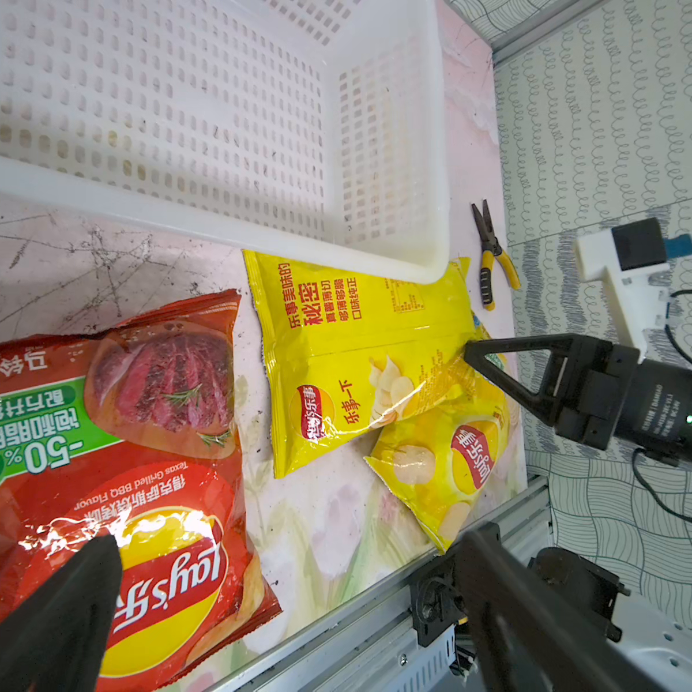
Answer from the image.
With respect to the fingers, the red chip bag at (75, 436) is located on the left.
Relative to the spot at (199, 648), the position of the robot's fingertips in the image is higher.
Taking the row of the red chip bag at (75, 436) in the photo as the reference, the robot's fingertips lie below it.
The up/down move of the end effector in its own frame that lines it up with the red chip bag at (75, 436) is 3.0 centimetres down.
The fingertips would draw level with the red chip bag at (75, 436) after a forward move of 7.8 centimetres.
